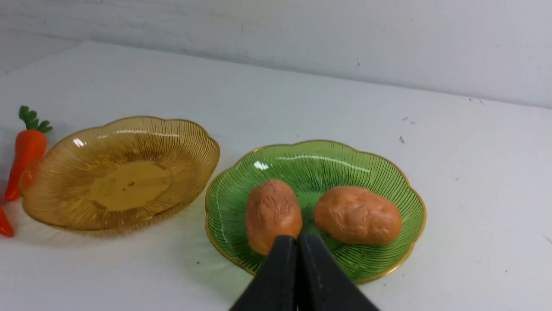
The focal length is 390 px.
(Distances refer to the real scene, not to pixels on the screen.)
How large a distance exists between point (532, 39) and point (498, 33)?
0.171ft

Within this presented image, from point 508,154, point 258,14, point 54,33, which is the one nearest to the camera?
point 508,154

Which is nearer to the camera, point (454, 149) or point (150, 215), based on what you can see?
point (150, 215)

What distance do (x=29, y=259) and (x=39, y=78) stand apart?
1.725 ft

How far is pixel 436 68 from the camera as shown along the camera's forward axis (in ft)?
2.344

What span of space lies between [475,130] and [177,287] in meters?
0.501

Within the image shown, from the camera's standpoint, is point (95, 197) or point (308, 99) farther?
point (308, 99)

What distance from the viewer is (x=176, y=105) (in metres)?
0.711

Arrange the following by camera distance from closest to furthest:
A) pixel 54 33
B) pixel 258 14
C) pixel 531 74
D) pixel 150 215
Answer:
pixel 150 215
pixel 531 74
pixel 258 14
pixel 54 33

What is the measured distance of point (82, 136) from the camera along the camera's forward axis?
54.3cm

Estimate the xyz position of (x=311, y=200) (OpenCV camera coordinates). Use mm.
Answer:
(34, 48, 492)

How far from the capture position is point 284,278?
0.289 ft

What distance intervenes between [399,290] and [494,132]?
358 mm

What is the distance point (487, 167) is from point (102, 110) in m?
0.628

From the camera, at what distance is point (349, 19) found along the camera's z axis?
720 mm

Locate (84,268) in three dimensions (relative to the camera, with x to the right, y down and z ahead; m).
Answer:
(-0.211, 0.111, 0.415)

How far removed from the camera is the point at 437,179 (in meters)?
0.525

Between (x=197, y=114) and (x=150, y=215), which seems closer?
(x=150, y=215)

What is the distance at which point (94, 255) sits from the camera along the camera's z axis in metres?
0.428

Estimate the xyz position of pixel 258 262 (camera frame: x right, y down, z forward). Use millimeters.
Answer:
(-26, 100, 393)

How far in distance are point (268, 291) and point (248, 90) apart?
696 millimetres

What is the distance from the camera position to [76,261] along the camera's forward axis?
42.2 centimetres

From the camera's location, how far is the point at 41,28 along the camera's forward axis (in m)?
1.038
